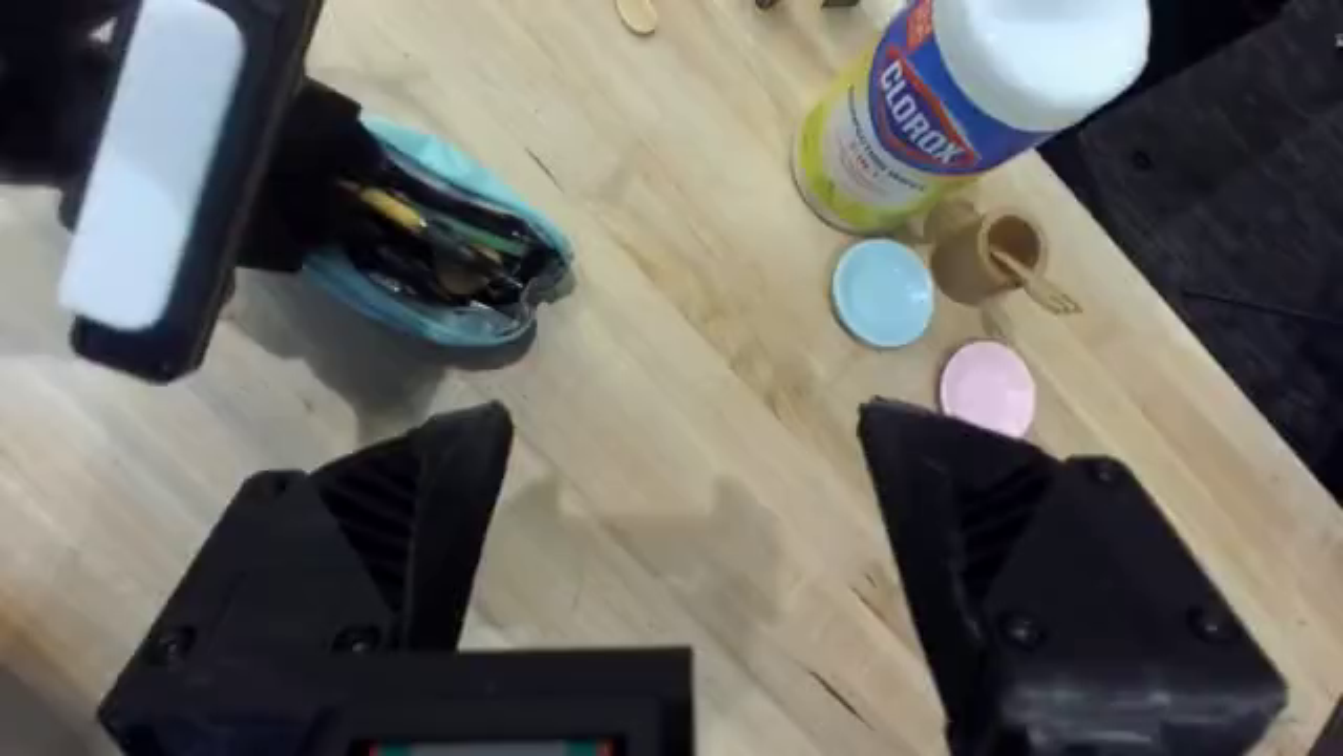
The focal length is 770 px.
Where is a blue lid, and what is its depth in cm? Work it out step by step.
Position in the image: (884, 282)
Opposite edges: (883, 240), (883, 347)
Apparent span = 347 − 240 = 107 px
True span ≈ 7.8 cm
Depth = focal length × true span ÷ apparent span = 770 × 7.8 ÷ 107 = 56.1 cm
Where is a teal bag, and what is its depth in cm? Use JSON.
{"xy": [454, 326], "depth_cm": 41.9}
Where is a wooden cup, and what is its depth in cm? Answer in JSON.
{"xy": [968, 232], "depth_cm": 54.2}
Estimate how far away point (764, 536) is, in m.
0.522
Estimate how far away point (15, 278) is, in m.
0.432
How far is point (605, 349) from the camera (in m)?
0.511
